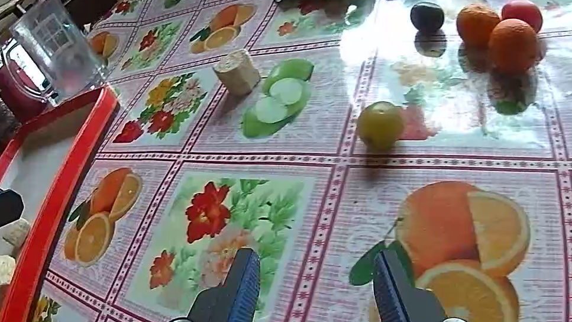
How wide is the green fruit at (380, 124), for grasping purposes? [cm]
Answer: 2.6
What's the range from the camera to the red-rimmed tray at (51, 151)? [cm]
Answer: 35.2
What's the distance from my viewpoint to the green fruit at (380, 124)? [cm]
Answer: 19.3
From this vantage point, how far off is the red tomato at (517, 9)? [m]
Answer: 0.216
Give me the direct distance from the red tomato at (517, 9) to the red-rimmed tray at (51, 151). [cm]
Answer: 48.8
